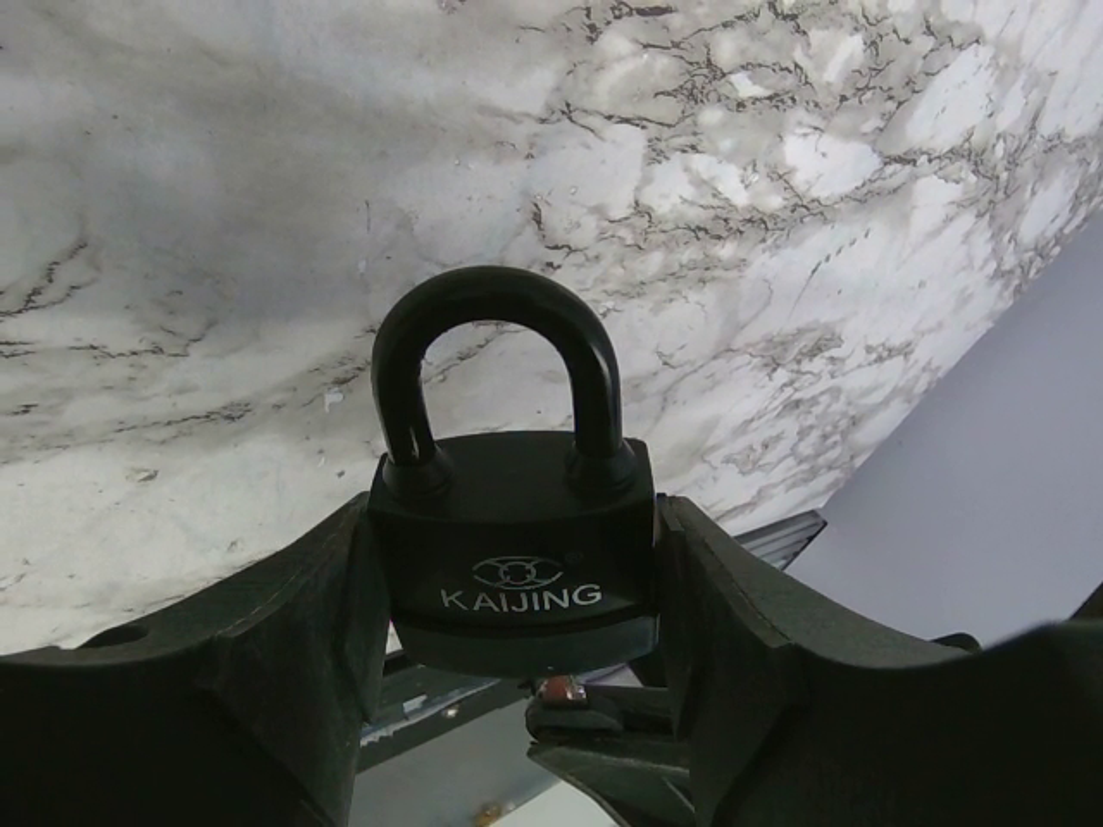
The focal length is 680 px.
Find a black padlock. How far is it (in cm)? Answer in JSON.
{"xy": [514, 534], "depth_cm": 11.8}
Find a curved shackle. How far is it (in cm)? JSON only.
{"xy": [473, 293], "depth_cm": 10.1}
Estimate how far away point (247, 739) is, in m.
0.072
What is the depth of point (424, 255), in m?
0.180
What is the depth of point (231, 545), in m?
0.216
